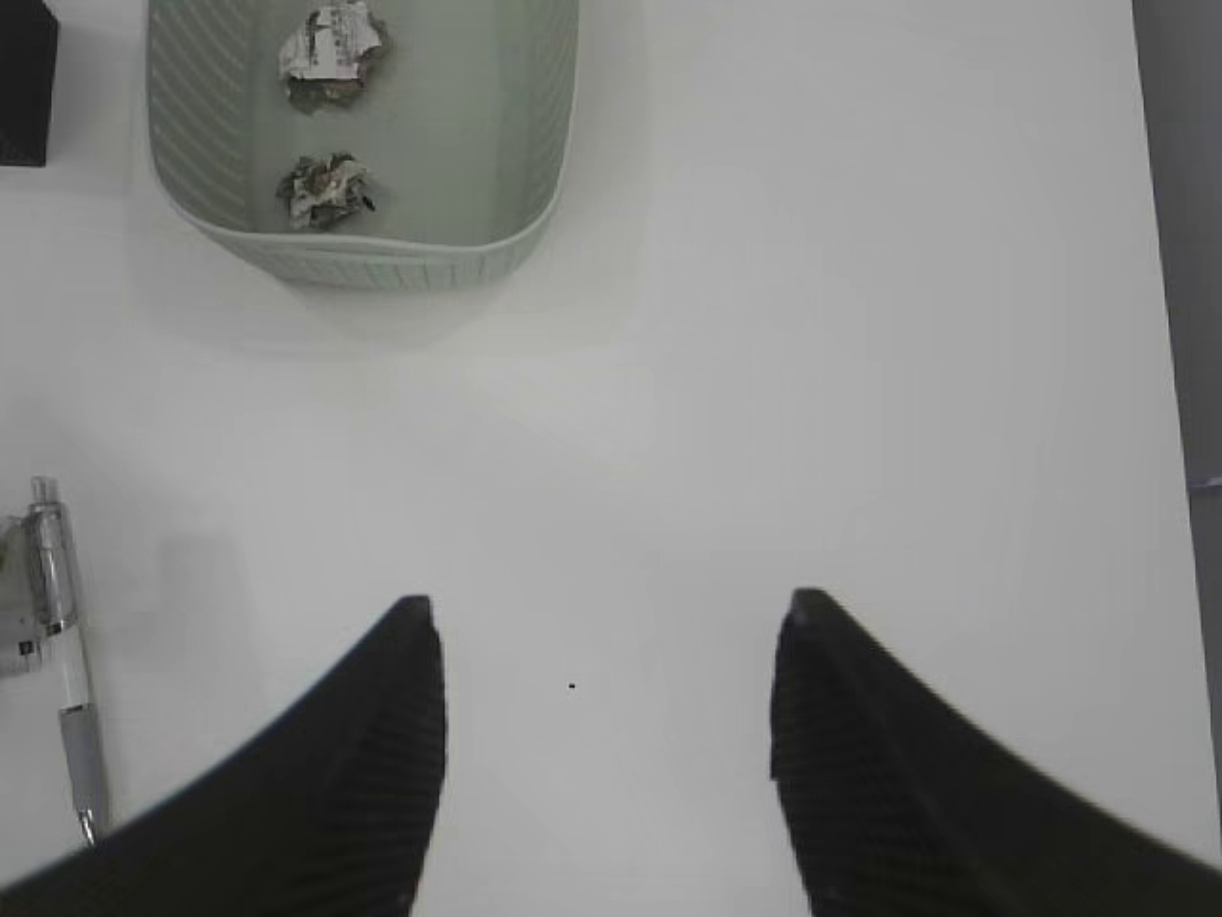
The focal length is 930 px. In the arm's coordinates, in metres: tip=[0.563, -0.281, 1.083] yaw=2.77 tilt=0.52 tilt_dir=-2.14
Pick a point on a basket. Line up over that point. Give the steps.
Basket: at (461, 119)
Spot straight below the gripper: (519, 537)
Error right in the picture ≈ -0.026 m
Error up in the picture ≈ 0.197 m
Picture right, in the arm's axes = (cos(yaw), sin(yaw)) = (cos(2.77), sin(2.77)) = (-0.932, 0.363)
Picture up, in the arm's axes = (-sin(yaw), cos(yaw)) = (-0.363, -0.932)
Move = error right * picture right + error up * picture up = -0.026 * (-0.932, 0.363) + 0.197 * (-0.363, -0.932) = (-0.047, -0.193) m
New position = tip + move = (0.563, -0.281) + (-0.047, -0.193) = (0.516, -0.474) m
Distance to move = sqrt((-0.047)^2 + (-0.193)^2) = 0.199 m
Lined up to begin with (within 0.02 m)? 0.199 >= 0.02, so no
